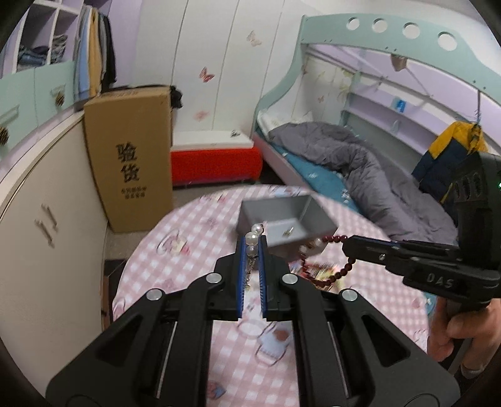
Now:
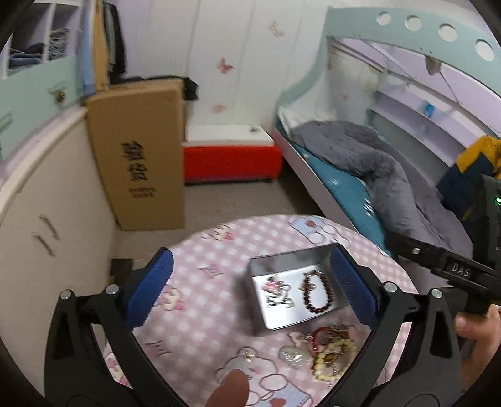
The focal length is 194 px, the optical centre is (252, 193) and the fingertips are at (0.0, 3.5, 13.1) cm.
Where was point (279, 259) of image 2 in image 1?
[266, 204]
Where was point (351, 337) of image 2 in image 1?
[336, 271]
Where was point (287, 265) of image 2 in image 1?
[273, 214]
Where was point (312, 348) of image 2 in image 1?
[305, 275]
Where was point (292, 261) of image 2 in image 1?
[278, 210]
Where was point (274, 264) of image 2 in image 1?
[263, 211]
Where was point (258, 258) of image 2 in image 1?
[250, 202]
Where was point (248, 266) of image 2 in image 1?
[241, 213]
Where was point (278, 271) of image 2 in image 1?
[266, 220]
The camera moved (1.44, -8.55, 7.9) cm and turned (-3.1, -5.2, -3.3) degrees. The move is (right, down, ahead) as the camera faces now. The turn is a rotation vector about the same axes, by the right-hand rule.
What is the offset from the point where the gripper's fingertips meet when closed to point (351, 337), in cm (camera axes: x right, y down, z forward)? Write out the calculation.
In image 1: (336, 271)
Lens distortion: too large to triangulate
Depth by eye ~ 20.0 cm
Right of the camera ~ 14.7 cm
Down from the camera ~ 21.4 cm
Offset = (right, down, depth) - fingertips = (14.7, 21.4, 20.0) - (0.0, 3.5, 13.1) = (14.7, 17.9, 6.9) cm
If I closed now, would that point be between the fingertips? no
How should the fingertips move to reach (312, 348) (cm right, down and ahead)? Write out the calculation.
In image 1: (305, 275)
Lens distortion: too large to triangulate
Depth by eye ~ 19.3 cm
Right of the camera ~ 8.3 cm
Down from the camera ~ 21.4 cm
Offset = (right, down, depth) - fingertips = (8.3, 21.4, 19.3) - (0.0, 3.5, 13.1) = (8.3, 17.9, 6.2) cm
If I closed now, would that point be between the fingertips? no
